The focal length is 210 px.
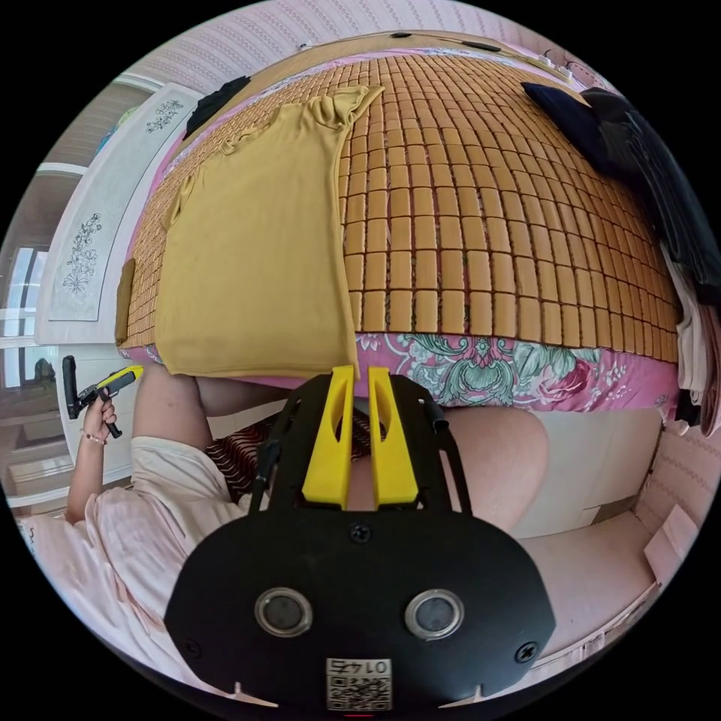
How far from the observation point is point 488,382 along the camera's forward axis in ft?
0.577

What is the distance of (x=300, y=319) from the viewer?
212 millimetres

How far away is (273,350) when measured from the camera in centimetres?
23.1

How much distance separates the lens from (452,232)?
16.4 centimetres

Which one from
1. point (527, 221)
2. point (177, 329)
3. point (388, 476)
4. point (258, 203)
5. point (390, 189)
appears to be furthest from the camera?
point (177, 329)

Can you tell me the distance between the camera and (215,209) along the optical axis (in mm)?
269

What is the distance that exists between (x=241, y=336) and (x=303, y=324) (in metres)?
0.098

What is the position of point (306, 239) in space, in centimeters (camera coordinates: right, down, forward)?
(-6.4, -14.2, 20.8)

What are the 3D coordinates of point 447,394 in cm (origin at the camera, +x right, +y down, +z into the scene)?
(8.5, 2.8, 19.8)

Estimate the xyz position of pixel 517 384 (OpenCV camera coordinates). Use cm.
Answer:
(14.8, 1.8, 16.7)

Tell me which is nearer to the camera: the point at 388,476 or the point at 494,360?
the point at 388,476

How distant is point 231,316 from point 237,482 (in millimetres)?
254

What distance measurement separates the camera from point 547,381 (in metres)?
0.153

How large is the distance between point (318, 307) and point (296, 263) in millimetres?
62

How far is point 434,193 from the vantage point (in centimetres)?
16.6

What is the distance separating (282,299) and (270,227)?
111mm

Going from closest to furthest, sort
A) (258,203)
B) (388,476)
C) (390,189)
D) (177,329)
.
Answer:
(388,476) < (390,189) < (258,203) < (177,329)

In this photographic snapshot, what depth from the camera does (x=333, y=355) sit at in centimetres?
21.0

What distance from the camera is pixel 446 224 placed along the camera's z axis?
165 millimetres

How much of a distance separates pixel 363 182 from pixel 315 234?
84mm

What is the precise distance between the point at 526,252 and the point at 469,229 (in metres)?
0.060

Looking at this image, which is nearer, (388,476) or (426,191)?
(388,476)
